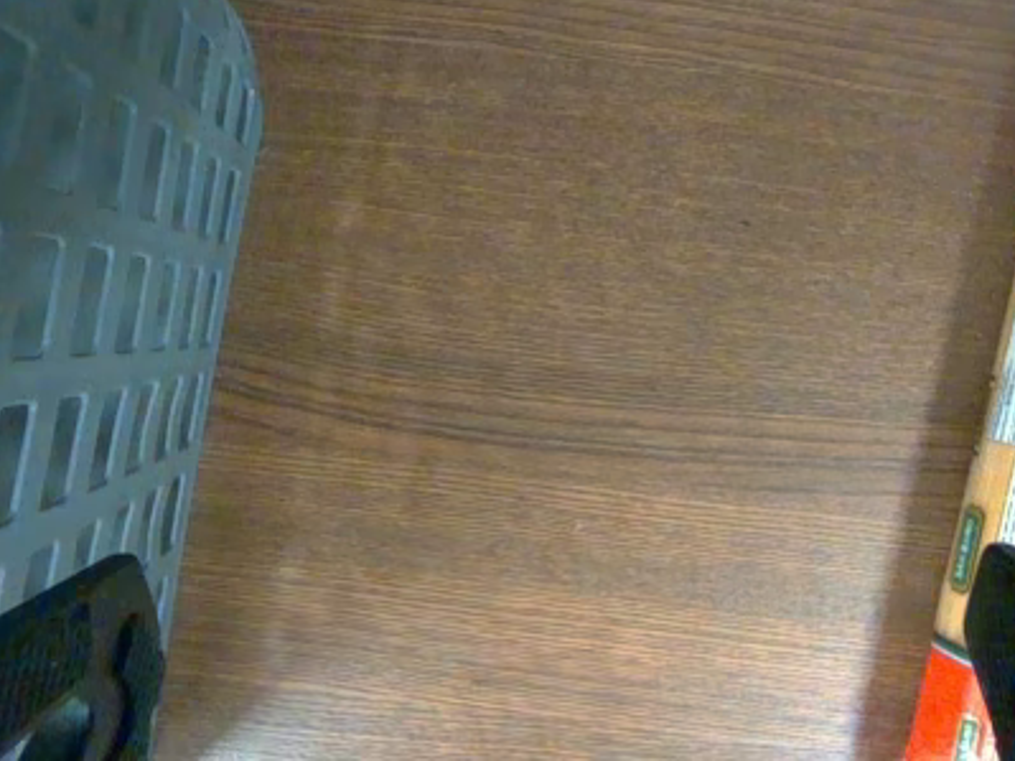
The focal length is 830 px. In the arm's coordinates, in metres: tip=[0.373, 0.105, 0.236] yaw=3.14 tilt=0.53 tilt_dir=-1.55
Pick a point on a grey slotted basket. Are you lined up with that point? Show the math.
Grey slotted basket: pixel (8, 95)
Spot straight below the gripper: (574, 430)
Gap right in the image: about -0.122 m
Gap up in the image: about 0.084 m
Image right, in the arm's axes = (cos(yaw), sin(yaw)) = (cos(3.14), sin(3.14)) = (-1.000, 0.002)
Image up, in the arm's axes = (-sin(yaw), cos(yaw)) = (-0.002, -1.000)
Move = gap right * image right + gap up * image up = -0.122 * (-1.000, 0.002) + 0.084 * (-0.002, -1.000) = (0.122, -0.084) m
Goal = tip + move = (0.373, 0.105) + (0.122, -0.084) = (0.495, 0.021) m
Distance to move = sqrt(0.122^2 + (-0.084)^2) = 0.148 m
Lined up (within 0.02 m)? 0.148 >= 0.02, so no
